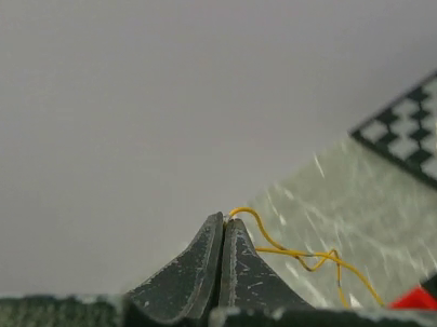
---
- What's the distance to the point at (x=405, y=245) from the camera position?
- 55.8 cm
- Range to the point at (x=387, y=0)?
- 68.7 cm
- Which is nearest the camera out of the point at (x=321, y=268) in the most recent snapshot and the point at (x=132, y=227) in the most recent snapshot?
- The point at (x=321, y=268) in the most recent snapshot
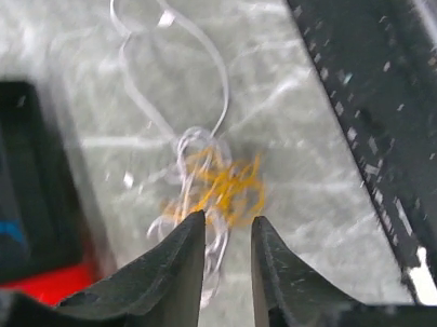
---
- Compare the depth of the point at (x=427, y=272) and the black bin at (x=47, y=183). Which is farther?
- The black bin at (x=47, y=183)
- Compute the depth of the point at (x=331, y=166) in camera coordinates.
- 23.8 cm
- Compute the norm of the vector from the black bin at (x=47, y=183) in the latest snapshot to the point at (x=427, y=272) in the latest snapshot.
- 22.2 cm
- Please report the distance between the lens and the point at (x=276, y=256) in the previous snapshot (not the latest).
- 64.4 cm
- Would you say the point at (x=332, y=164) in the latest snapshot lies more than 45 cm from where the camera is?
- No
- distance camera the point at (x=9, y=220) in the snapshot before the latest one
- 63.3 cm
